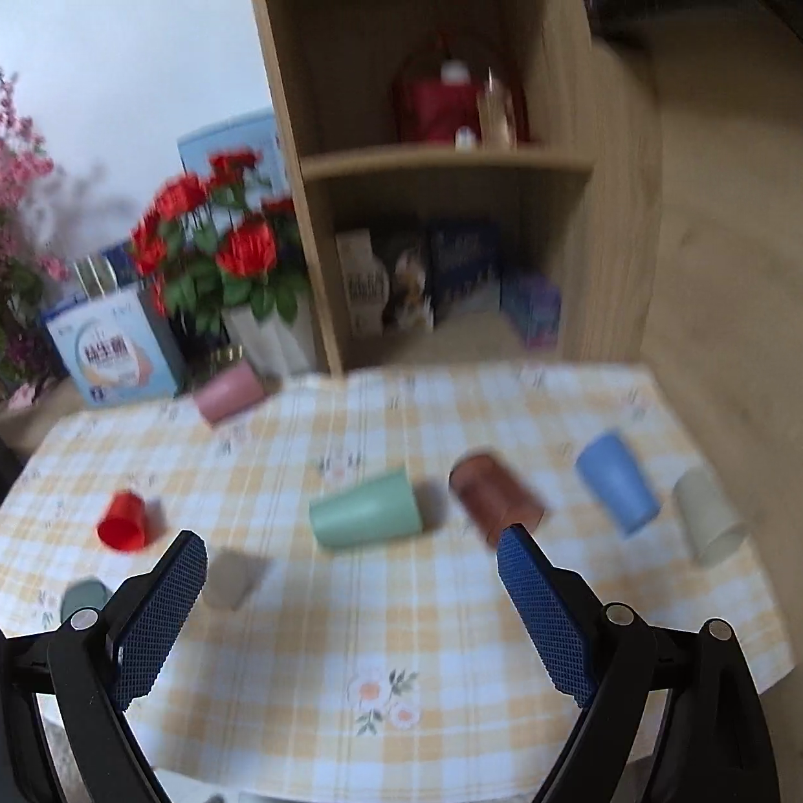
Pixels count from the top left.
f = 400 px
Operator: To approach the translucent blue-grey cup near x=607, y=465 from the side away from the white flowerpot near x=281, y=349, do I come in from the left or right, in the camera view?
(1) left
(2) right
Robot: 2
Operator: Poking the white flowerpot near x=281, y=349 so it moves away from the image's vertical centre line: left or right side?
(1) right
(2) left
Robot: 1
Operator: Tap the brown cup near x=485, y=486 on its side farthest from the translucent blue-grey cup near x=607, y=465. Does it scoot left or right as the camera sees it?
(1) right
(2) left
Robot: 1
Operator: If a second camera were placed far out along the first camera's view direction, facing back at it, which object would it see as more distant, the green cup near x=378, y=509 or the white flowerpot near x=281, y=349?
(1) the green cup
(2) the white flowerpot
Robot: 1
